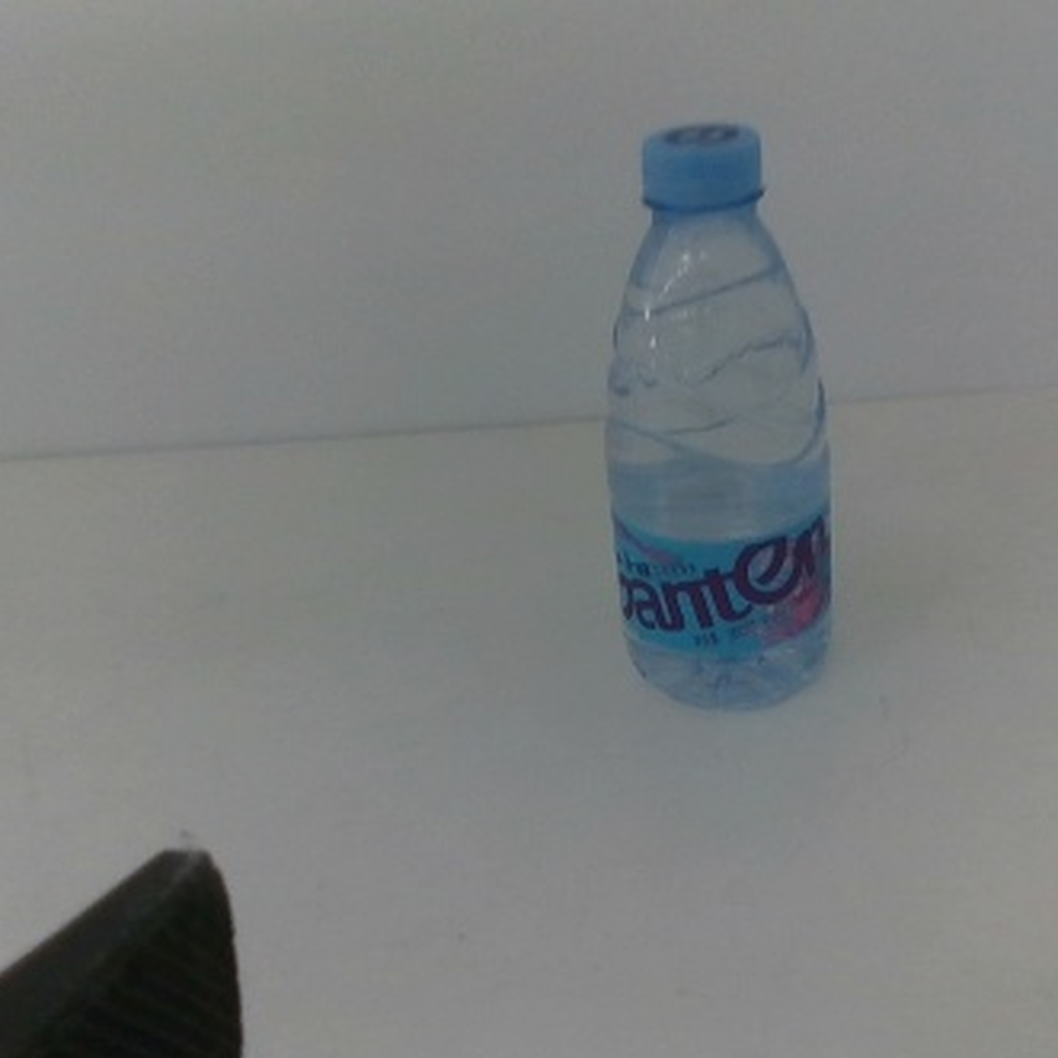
The estimate for the length of the bottle is 16.6 cm.
The span of the bottle from edge to edge is 6.2 cm.
From the lens, the bottle is about 39.4 cm away.
